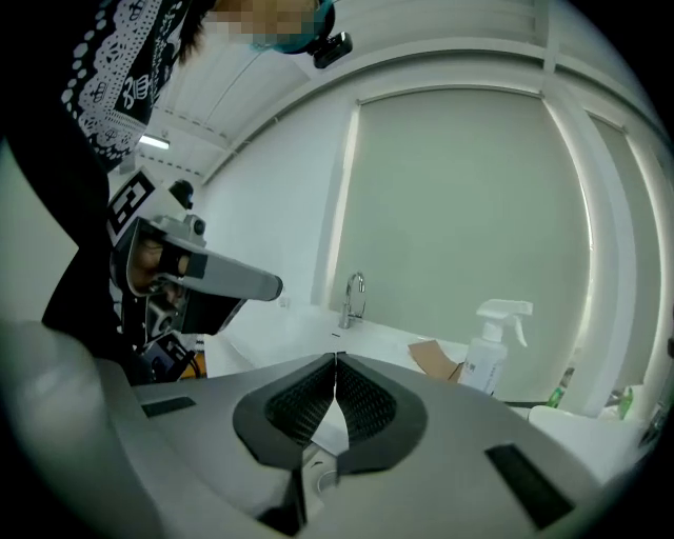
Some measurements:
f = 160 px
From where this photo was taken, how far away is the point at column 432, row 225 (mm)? 732 mm
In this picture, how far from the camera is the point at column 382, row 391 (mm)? 63 mm
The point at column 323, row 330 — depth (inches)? 25.9 in
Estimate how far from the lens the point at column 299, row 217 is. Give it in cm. 101.3 cm
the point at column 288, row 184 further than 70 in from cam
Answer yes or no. No
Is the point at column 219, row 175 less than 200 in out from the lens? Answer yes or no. Yes
